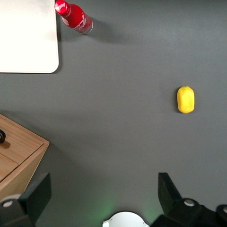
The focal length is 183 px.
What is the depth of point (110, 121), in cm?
60.6
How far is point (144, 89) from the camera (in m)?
0.571
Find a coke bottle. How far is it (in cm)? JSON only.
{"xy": [74, 16], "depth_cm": 39.5}
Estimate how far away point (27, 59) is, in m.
0.567
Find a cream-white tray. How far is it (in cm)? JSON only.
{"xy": [7, 42], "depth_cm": 55.9}
